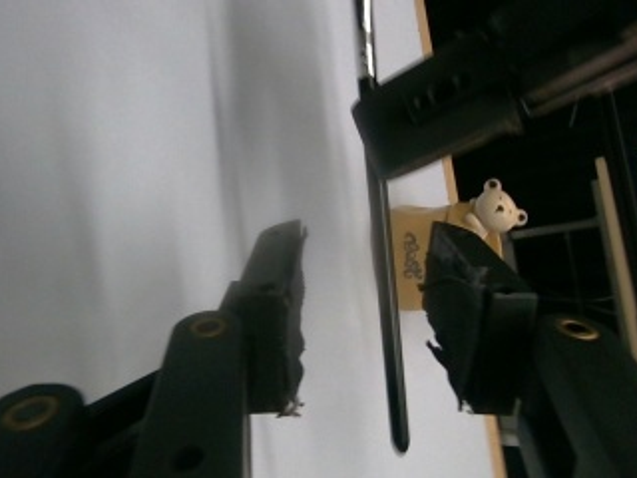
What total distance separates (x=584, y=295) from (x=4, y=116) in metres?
1.91

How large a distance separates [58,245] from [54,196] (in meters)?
0.02

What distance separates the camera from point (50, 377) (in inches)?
5.68

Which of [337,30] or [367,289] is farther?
[337,30]

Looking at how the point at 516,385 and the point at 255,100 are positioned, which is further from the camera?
the point at 255,100

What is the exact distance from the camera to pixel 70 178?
15.9cm

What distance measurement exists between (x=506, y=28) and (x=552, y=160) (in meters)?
2.17

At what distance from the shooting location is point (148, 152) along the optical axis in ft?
0.61

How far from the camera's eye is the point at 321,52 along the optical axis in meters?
0.31

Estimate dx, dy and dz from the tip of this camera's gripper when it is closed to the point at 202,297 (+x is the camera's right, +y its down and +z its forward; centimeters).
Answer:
(-6.2, 2.0, 8.5)

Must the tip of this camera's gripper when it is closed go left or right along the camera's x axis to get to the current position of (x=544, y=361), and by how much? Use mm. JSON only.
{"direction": "right", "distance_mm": 26}

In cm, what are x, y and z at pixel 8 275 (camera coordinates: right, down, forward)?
(-10.0, 1.2, 13.9)

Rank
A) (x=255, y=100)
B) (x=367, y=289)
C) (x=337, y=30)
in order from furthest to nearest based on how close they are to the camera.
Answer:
(x=337, y=30) > (x=367, y=289) > (x=255, y=100)

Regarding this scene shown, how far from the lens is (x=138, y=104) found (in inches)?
7.32

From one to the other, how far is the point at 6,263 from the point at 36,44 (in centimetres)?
8.0

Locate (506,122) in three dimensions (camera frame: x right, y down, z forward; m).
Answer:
(0.045, -0.028, 0.103)

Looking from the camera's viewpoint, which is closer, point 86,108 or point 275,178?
point 86,108

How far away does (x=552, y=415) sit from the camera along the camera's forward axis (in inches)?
2.70

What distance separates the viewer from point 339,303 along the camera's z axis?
28.1 cm

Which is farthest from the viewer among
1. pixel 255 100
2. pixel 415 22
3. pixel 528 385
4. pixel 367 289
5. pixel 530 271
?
pixel 530 271

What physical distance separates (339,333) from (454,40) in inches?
8.08

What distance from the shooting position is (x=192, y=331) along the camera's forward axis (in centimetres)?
6.9

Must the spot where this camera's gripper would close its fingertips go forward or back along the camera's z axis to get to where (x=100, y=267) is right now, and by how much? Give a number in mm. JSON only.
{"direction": "forward", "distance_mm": 51}

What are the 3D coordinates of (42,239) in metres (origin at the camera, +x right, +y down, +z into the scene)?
(-0.095, 0.000, 0.149)

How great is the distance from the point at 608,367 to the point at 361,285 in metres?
0.25

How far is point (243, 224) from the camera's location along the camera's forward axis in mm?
225

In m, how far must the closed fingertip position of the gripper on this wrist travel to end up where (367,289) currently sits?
0.20
